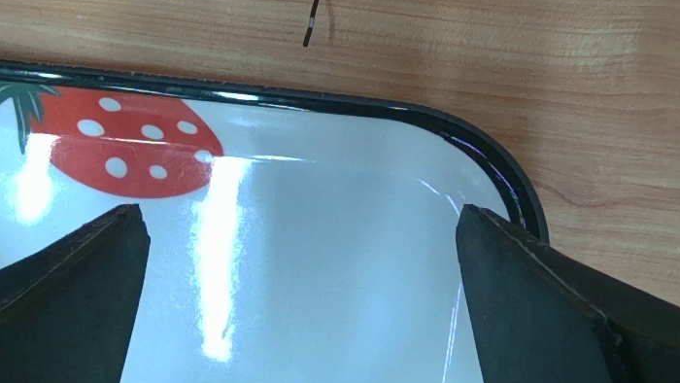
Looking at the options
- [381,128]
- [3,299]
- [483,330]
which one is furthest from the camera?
[381,128]

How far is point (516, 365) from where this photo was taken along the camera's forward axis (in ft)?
0.363

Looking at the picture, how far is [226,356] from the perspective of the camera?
20.9cm

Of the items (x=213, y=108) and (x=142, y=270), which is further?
(x=213, y=108)

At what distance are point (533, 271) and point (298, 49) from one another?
116 mm

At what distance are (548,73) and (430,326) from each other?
0.274 ft

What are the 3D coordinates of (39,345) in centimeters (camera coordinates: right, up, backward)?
(-4.4, -2.2, -9.0)

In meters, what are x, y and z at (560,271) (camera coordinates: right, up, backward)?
(0.034, -0.012, -0.101)

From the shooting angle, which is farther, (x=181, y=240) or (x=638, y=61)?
(x=181, y=240)

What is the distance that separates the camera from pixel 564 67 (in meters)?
0.184

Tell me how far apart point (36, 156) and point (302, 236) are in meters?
0.095

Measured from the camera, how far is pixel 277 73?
0.195 metres

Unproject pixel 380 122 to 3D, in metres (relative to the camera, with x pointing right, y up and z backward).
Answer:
(0.011, 0.019, -0.176)

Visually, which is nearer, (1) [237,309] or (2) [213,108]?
(2) [213,108]

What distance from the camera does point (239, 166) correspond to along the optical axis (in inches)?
7.78

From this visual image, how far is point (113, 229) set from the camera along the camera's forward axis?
0.123m

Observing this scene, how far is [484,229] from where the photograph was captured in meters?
0.128

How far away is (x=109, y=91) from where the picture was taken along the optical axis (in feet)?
0.616

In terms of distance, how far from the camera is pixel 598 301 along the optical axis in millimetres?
89

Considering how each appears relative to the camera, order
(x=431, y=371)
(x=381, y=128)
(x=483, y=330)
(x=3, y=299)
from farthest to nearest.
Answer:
(x=431, y=371)
(x=381, y=128)
(x=483, y=330)
(x=3, y=299)

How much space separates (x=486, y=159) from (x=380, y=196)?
35mm

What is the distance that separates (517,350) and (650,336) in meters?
0.038

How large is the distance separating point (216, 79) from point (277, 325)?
8.2 cm
